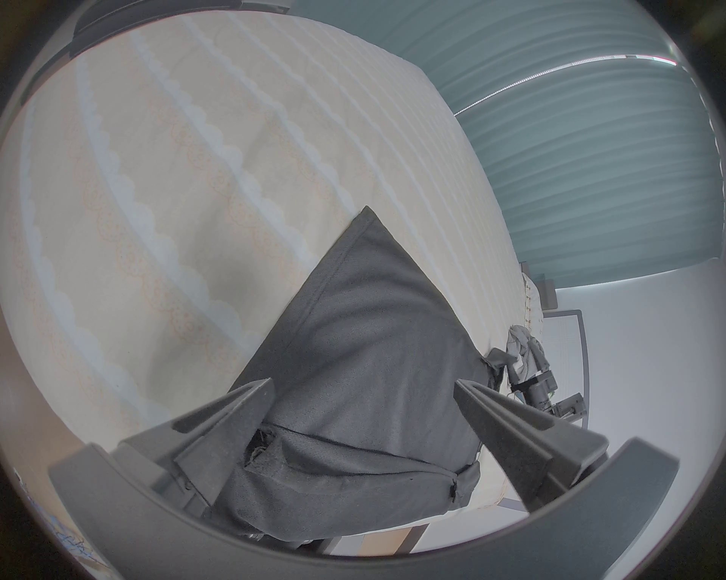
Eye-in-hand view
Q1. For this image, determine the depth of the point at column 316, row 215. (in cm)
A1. ~16.5 centimetres

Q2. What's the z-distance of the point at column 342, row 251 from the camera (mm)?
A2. ~174 millimetres

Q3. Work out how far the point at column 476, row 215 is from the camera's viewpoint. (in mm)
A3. ~504 millimetres

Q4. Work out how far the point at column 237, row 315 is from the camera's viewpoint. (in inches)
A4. ~4.6 inches

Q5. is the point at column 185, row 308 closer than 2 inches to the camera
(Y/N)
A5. N

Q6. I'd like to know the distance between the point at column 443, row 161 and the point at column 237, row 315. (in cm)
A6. ~53.2 centimetres

